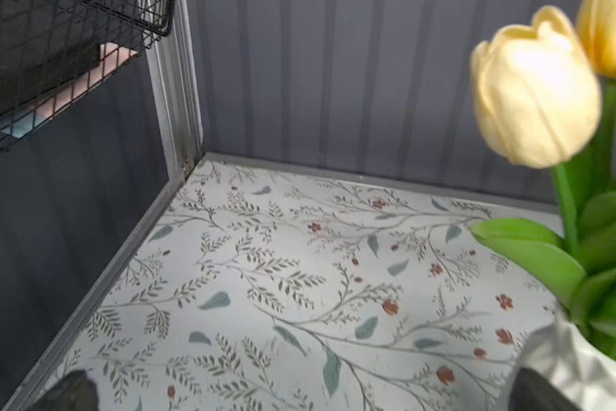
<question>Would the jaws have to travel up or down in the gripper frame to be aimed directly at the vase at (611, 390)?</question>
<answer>down</answer>
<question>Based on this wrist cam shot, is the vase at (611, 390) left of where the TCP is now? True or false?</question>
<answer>False.</answer>
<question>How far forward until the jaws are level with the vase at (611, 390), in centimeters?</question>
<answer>6.1</answer>
